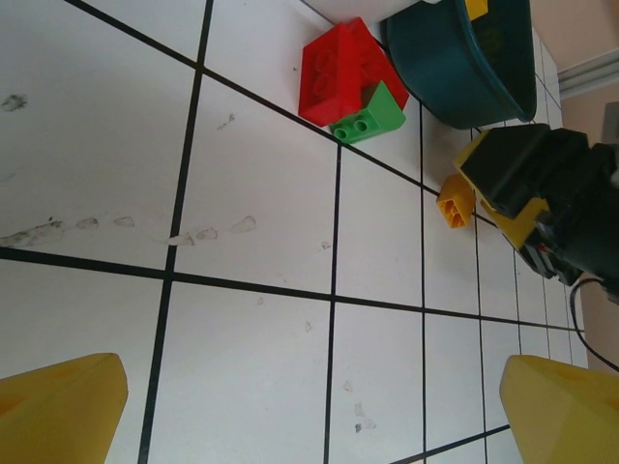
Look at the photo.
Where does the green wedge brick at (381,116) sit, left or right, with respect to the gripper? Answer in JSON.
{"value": "right"}

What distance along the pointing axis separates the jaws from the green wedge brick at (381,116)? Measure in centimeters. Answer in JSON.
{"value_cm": 16.7}

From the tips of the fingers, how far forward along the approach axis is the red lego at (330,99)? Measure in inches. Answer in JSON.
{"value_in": 5.9}

